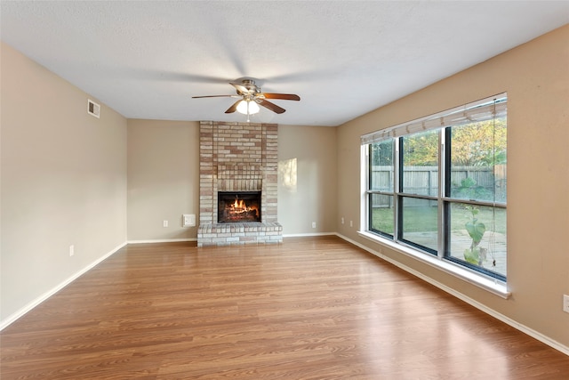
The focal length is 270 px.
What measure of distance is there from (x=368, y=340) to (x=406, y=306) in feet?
2.52

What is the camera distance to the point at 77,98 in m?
3.31

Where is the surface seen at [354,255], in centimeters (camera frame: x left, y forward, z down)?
(-112, 431, 105)

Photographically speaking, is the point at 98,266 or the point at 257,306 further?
the point at 98,266

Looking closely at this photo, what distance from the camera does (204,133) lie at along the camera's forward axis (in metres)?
5.23

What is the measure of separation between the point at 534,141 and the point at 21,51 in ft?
14.2

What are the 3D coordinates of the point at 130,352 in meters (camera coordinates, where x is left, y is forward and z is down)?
(1.09, 1.90, 1.15)

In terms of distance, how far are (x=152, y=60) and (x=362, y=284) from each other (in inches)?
127

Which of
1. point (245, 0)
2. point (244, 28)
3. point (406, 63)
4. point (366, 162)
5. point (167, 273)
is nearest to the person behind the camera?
point (245, 0)

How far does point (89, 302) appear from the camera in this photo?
8.79 ft

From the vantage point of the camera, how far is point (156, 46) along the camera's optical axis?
2.25 m

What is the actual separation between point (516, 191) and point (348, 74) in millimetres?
1872

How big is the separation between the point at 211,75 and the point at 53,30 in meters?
1.26

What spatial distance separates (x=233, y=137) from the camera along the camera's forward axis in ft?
17.6

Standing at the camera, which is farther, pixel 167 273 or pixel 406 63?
pixel 167 273

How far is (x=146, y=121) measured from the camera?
5074 millimetres

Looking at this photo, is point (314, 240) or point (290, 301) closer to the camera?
point (290, 301)

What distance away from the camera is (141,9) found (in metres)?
1.76

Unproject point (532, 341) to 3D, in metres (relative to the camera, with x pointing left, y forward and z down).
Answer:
(-1.89, 2.06, 1.16)

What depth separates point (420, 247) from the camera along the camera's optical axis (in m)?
3.59

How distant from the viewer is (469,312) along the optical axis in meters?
2.49

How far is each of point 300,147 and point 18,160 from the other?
4313mm

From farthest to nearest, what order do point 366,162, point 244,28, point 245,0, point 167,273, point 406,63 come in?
point 366,162 → point 167,273 → point 406,63 → point 244,28 → point 245,0
